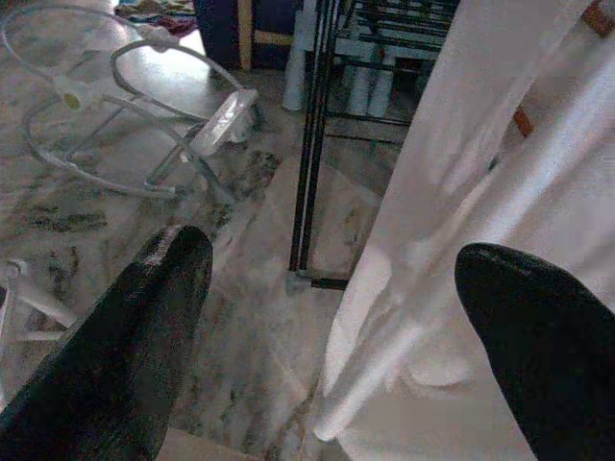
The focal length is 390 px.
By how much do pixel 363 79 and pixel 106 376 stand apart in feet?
4.392

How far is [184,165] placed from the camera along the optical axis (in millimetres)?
1083

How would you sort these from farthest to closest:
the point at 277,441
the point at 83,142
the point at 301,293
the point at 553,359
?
the point at 83,142 > the point at 301,293 > the point at 277,441 > the point at 553,359

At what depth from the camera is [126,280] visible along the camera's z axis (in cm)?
6.9

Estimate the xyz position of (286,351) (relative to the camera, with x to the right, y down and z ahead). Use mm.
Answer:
(-48, 241, 771)

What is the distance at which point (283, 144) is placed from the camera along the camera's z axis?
47.28 inches

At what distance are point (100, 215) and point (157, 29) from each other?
52.6 centimetres

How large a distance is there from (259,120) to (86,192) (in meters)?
0.545

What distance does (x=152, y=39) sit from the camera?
40.19 inches

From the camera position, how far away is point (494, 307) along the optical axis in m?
0.086

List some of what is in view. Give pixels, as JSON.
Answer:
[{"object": "cloth", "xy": [479, 182]}]

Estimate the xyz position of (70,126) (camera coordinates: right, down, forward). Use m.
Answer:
(-0.701, -0.304, 1.127)

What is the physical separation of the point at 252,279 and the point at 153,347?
0.818m

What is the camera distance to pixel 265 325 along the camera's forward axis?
0.803m

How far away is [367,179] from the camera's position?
113.5cm

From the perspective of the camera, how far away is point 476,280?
9.4 centimetres

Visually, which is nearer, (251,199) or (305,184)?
(305,184)
